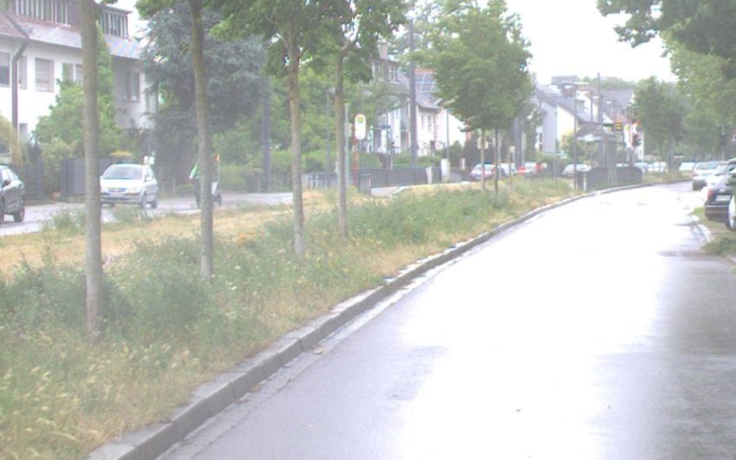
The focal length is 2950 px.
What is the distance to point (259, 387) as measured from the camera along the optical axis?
18.1 m

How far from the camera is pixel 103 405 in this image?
14.8 meters

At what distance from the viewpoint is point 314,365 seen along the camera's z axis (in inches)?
801

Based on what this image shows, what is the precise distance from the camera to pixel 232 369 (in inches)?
741

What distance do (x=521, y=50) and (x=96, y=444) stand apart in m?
60.8

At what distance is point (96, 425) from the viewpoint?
47.1 feet

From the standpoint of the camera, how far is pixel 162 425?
15.1 m

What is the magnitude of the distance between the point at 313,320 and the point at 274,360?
359 cm

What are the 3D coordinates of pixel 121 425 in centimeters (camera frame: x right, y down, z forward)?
(-122, 96, 1475)

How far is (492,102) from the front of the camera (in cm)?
7495

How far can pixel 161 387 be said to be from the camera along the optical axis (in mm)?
16183

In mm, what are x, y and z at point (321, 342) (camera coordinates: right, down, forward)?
(-343, 835, 22156)

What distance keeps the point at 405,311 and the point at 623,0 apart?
4693 cm

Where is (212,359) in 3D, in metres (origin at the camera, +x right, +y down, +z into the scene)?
(-1.00, 0.83, 19.09)

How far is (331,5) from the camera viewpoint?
33.2 metres
